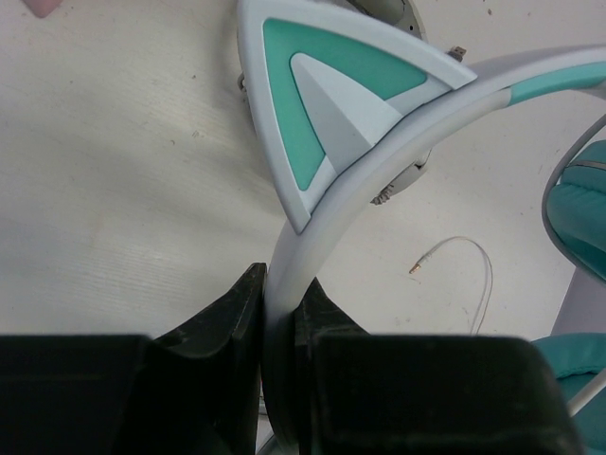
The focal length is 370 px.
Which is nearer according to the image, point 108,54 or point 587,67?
point 587,67

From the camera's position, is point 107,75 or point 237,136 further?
point 237,136

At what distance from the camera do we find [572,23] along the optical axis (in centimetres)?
50.1

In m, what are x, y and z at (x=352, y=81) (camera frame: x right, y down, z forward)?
(0.012, -0.033, 0.081)

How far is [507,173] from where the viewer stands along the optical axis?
0.498 m

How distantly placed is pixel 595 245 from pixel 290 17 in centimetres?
11.1

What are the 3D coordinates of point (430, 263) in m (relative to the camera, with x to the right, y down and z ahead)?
(0.167, 0.040, 0.462)

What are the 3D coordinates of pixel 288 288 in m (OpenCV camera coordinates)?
(-0.002, 0.015, 0.095)

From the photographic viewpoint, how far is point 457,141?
1.463 feet

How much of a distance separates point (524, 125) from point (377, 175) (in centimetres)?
52.0

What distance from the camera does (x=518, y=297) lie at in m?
0.560

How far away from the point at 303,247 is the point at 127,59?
265 mm

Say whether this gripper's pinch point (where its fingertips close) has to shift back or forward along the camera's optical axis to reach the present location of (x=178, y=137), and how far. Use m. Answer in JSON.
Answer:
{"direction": "forward", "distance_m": 0.155}

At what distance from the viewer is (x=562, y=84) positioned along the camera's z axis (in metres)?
0.079

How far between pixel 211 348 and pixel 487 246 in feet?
1.702

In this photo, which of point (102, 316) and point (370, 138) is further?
point (102, 316)

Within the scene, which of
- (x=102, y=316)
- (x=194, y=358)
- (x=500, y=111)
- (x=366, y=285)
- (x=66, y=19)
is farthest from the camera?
(x=500, y=111)

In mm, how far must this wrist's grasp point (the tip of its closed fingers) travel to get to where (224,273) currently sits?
205

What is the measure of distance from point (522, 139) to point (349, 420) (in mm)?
575

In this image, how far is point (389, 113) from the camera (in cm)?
8.2

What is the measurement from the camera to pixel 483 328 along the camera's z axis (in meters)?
0.534

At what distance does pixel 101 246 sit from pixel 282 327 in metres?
0.248

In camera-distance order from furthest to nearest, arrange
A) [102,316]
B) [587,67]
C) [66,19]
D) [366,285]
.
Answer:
1. [366,285]
2. [102,316]
3. [66,19]
4. [587,67]

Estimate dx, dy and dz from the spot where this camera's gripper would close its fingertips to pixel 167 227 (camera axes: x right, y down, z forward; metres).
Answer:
(-0.103, -0.019, 0.164)

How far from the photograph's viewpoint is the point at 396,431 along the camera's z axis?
1.15 inches

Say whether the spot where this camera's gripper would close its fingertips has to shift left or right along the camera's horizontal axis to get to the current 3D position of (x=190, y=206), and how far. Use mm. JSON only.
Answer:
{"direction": "left", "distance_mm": 85}

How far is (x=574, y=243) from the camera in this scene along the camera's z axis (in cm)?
12.1
